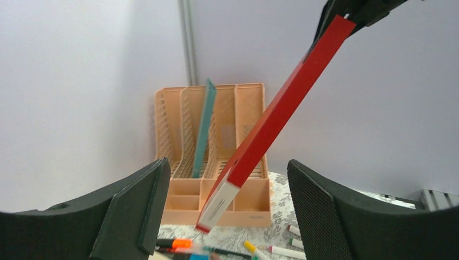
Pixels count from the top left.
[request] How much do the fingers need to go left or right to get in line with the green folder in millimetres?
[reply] Left 41 mm.
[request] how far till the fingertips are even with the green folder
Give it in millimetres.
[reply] 319 mm.
